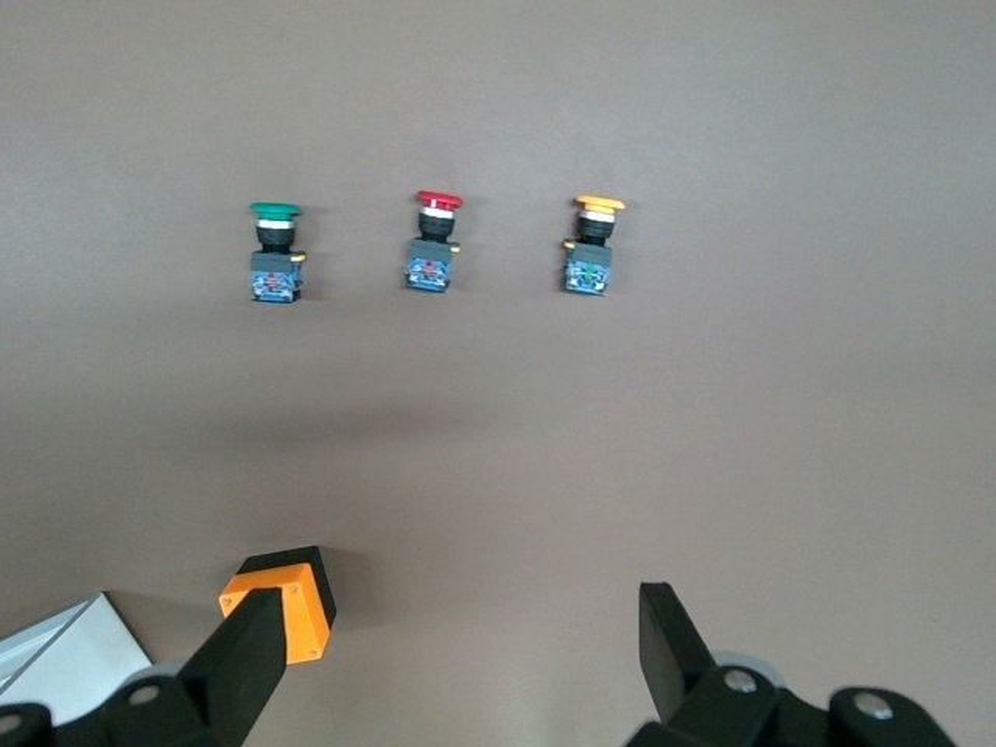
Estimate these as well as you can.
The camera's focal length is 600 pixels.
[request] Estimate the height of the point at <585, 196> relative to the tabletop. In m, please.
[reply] 0.023 m
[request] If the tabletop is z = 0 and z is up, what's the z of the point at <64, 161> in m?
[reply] 0.000 m
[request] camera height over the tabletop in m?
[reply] 0.519 m
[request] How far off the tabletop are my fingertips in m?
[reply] 0.373 m
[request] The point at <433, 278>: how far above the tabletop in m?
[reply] 0.026 m
